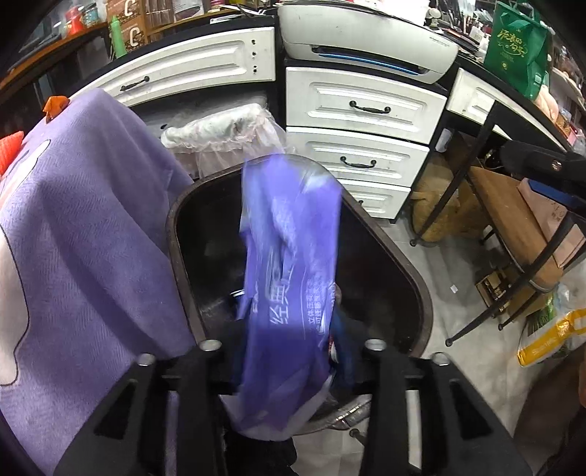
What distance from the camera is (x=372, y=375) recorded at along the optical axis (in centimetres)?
6.6

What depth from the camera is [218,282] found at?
0.369 metres

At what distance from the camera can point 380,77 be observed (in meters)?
0.394

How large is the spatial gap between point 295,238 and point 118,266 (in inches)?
3.92

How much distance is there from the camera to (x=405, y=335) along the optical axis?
19.3 centimetres

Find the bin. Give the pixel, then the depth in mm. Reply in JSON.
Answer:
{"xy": [403, 271], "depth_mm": 202}

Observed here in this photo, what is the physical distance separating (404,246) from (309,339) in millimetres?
873

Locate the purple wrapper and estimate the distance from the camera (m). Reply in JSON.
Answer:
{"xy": [289, 256], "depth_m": 0.102}

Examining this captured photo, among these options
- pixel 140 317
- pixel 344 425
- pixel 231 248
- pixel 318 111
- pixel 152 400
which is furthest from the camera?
pixel 318 111

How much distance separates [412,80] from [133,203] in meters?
0.618

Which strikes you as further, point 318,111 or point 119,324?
point 318,111

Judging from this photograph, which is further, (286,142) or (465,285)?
(465,285)

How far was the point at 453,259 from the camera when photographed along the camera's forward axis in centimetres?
81.3

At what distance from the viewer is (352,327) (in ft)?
0.309

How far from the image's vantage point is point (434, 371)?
0.195ft

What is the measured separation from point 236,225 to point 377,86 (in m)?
0.466

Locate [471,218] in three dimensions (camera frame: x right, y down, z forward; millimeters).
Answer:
(763, -117, 733)

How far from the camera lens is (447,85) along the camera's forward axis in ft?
1.250

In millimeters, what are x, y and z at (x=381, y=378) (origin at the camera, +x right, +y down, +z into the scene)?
(29, 43, 59)
